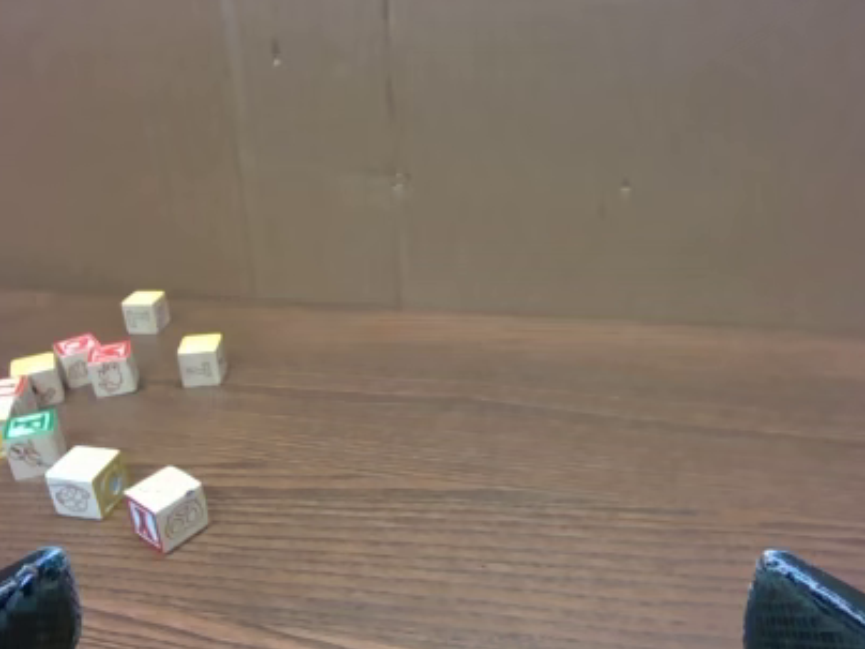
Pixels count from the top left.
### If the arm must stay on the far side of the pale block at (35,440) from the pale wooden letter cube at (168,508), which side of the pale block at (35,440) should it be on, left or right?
left

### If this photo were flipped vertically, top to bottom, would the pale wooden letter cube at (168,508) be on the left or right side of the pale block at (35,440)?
right

